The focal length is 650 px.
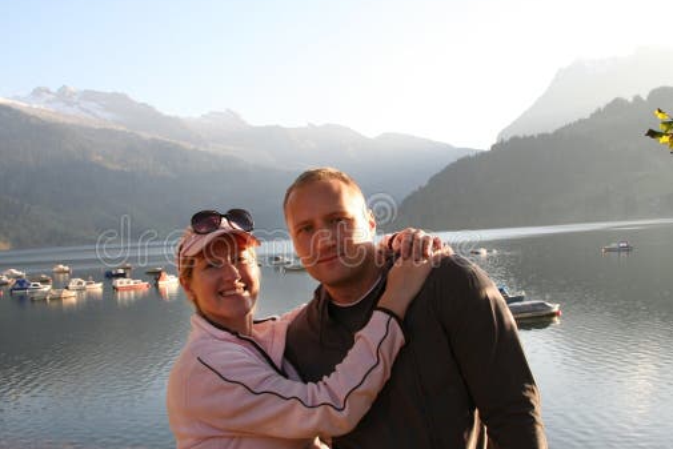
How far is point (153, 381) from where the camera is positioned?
119 feet

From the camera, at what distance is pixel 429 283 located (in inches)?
130

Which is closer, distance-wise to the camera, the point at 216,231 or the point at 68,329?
the point at 216,231

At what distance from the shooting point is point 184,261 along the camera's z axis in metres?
4.08

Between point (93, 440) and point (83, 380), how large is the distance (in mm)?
13151

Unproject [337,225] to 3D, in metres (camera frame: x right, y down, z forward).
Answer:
(0.00, 0.01, 3.64)

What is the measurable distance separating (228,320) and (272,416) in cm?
79

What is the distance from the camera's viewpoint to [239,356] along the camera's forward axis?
354cm

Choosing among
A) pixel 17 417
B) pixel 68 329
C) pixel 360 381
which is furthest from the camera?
pixel 68 329

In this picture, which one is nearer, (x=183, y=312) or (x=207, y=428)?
(x=207, y=428)

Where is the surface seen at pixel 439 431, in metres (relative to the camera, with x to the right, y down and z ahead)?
(0.51, 1.03, 3.30)

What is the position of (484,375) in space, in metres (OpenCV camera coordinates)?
(0.71, 0.72, 3.18)

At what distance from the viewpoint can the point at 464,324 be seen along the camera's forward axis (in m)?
3.19

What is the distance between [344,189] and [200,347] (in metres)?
1.19

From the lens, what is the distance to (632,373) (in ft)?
113

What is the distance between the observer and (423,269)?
331 cm

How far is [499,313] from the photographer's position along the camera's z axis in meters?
3.19

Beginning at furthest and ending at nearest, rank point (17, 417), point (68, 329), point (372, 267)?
point (68, 329), point (17, 417), point (372, 267)

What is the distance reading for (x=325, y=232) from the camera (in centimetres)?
361

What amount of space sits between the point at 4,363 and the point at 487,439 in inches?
1892

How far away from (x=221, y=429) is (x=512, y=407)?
154cm

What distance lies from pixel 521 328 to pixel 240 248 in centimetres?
4724
